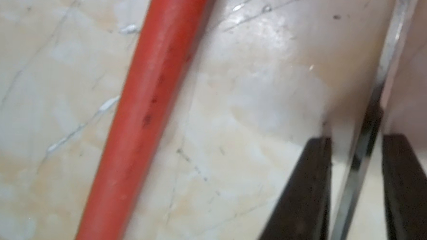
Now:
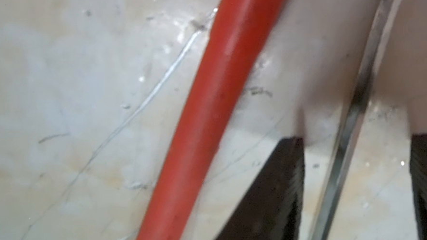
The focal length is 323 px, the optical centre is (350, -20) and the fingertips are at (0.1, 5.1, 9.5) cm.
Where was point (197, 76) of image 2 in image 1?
out of view
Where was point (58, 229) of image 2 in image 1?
[47, 79]
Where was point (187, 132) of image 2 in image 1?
out of view
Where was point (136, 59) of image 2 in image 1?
out of view
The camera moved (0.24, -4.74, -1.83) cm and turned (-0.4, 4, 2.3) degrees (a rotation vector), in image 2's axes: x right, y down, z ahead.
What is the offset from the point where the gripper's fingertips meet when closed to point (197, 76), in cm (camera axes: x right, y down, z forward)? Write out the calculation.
Same point in image 1: out of view, so can't triangulate
Estimated depth ≈ 8.5 cm
Right of the camera = (x − centre x) × depth ÷ focal length = (197 − 350) × 8.5 ÷ 323 = -4.0 cm
Down from the camera = (y − centre y) × depth ÷ focal length = (76 − (-20)) × 8.5 ÷ 323 = 2.5 cm
From the fingertips = (right, down, depth) − fingertips = (-4.0, 2.5, 8.5) − (0.1, 5.1, 9.5) = (-4.1, -2.6, -1.0) cm
Would closing now pinch that exact spot? no
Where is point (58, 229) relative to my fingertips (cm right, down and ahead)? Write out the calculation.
Same point in image 1: (47, 79)
Lens distortion: small, but non-square pixels can throw off triangulation
Estimated depth ≈ 10.9 cm
Right of the camera ≈ -9.9 cm
Down from the camera ≈ 7.9 cm
From the fingertips = (right, down, depth) − fingertips = (-9.9, 7.9, 10.9) − (0.1, 5.1, 9.5) = (-10.0, 2.8, 1.4) cm
Would closing now pinch that exact spot? no
